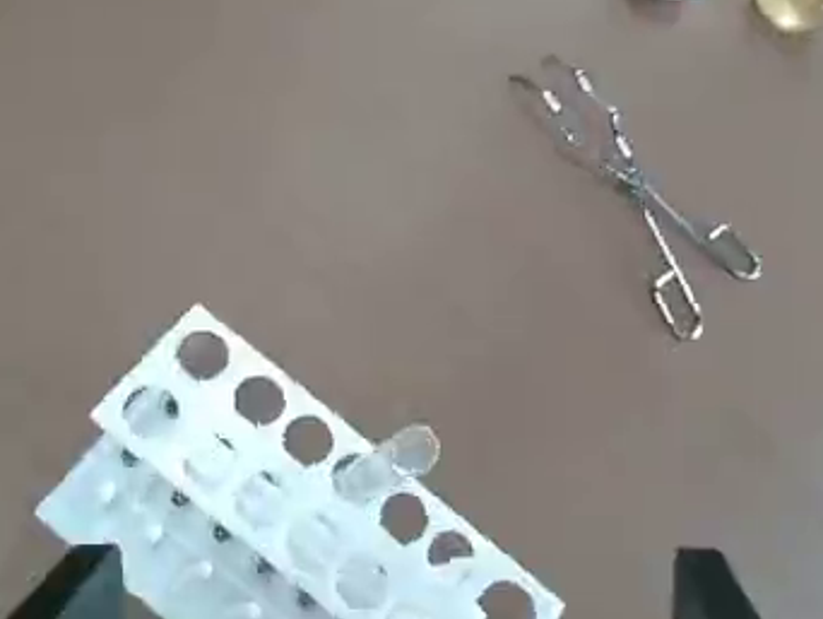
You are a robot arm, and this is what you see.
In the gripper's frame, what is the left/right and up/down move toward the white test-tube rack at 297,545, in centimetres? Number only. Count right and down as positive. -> -6.3, 10.2
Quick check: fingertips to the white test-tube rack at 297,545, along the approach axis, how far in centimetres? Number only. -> 23.1
